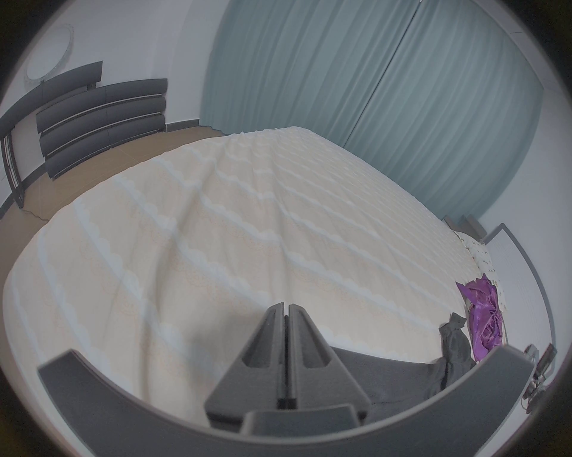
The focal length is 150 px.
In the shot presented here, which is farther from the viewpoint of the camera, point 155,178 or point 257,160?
point 257,160

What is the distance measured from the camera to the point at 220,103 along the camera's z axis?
4.432 ft

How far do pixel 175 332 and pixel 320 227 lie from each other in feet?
0.784

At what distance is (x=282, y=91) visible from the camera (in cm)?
110.1

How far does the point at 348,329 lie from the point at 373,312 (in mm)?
54

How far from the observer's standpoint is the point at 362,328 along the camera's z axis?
157 mm

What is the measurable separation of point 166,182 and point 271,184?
7.21 inches

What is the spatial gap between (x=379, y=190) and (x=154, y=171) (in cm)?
72.6

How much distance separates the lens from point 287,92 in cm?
109.8

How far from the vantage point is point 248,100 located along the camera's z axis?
1.249 meters

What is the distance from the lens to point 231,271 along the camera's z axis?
0.513ft

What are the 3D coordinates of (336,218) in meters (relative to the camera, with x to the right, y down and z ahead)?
(0.102, -0.020, 0.297)

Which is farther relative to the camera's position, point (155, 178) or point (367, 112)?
point (367, 112)

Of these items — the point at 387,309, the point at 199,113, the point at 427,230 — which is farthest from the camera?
the point at 199,113

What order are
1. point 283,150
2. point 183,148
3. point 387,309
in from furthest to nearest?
point 283,150 > point 183,148 > point 387,309

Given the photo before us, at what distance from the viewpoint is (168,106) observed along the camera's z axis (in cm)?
107.4

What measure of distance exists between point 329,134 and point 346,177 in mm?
959

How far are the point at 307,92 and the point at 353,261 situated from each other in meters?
1.461

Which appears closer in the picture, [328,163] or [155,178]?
[155,178]

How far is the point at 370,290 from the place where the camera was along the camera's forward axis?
0.663ft

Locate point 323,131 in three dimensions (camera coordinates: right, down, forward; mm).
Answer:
(334, -848, 1194)

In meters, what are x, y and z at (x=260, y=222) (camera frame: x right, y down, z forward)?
(-0.034, -0.008, 0.216)

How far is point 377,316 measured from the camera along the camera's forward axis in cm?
17.5
